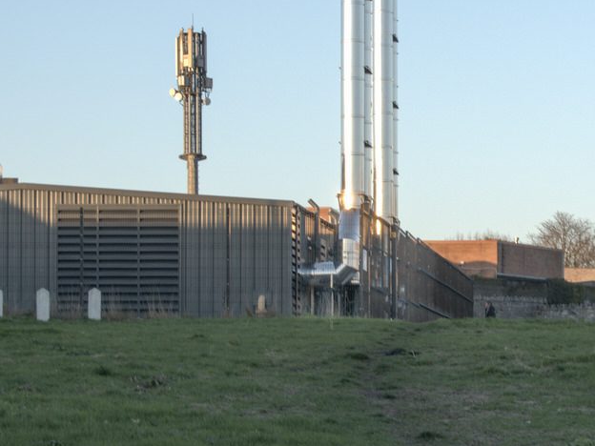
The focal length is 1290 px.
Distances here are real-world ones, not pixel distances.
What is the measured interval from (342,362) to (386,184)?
3171 cm

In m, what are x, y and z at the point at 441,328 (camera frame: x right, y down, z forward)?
(3.47, 2.55, 31.03)

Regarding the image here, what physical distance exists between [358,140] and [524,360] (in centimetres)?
2992

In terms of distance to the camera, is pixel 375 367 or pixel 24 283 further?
pixel 24 283

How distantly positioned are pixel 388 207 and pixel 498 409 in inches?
1416

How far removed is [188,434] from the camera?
14453mm

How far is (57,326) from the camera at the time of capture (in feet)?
91.6

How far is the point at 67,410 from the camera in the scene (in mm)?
15313

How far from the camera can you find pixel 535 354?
77.5 feet

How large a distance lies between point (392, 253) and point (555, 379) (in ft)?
93.2

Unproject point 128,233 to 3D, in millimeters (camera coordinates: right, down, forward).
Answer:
(-5037, 327, 39811)

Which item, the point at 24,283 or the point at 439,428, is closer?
the point at 439,428

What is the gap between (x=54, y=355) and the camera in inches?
839

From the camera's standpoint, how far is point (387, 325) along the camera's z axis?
3266 cm

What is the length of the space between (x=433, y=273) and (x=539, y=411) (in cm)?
4376

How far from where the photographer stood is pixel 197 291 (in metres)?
39.3

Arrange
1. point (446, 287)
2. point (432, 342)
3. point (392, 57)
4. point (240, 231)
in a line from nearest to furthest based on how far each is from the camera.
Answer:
point (432, 342) < point (240, 231) < point (392, 57) < point (446, 287)

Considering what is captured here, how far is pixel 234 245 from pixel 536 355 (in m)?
17.1

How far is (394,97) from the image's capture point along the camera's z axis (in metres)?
55.5

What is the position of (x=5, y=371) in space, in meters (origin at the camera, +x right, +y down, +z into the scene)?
(-4.14, 2.13, 19.01)

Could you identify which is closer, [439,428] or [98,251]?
[439,428]

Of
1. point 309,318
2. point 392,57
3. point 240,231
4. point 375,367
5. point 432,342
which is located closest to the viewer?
point 375,367

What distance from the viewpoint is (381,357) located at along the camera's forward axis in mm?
23954
